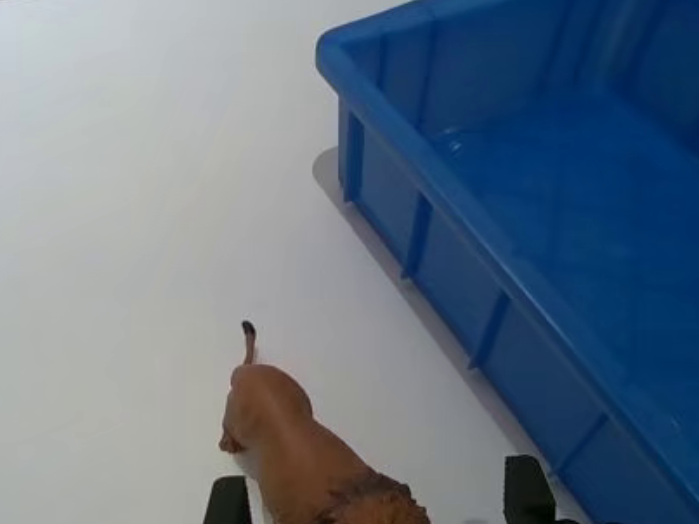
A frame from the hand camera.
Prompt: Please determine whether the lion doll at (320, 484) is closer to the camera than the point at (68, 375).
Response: Yes.

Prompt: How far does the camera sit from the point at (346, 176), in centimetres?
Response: 27.4 centimetres.

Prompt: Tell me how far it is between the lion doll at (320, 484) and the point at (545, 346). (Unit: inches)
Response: 2.9 inches.

